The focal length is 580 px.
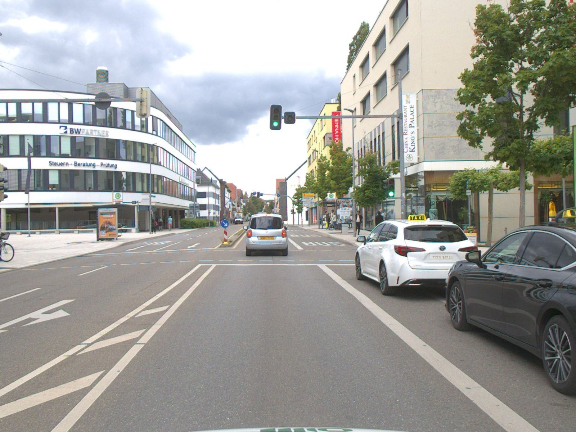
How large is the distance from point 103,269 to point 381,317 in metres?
12.1

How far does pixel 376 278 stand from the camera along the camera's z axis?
12.4 m

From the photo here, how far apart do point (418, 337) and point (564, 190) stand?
2770 inches

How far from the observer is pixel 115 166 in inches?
2726

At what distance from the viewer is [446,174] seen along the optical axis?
31722 mm

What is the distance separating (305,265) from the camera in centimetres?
1841

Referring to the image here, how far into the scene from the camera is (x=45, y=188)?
65.0m

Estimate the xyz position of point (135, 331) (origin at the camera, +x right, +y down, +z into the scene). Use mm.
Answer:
(-2018, 1449, 7658)

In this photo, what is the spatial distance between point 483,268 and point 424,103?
2554 centimetres

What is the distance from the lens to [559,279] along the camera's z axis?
5.54 metres

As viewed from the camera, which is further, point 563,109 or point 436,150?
point 436,150

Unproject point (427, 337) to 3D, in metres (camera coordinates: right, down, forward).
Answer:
(1.78, 1.47, 7.44)

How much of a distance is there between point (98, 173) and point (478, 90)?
60.2m

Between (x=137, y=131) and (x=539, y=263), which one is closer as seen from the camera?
(x=539, y=263)

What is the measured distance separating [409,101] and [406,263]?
75.8ft

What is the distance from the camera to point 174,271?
16.5 m

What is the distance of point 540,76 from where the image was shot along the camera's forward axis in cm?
1261

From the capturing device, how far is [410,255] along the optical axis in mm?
10723

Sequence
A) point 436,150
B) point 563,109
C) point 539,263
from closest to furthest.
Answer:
point 539,263 → point 563,109 → point 436,150

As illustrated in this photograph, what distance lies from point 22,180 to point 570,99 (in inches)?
2433

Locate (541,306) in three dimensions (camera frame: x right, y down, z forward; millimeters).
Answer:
(2471, 838, 5716)

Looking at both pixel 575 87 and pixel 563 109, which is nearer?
pixel 563 109

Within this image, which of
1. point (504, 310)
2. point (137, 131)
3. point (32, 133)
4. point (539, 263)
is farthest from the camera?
point (137, 131)
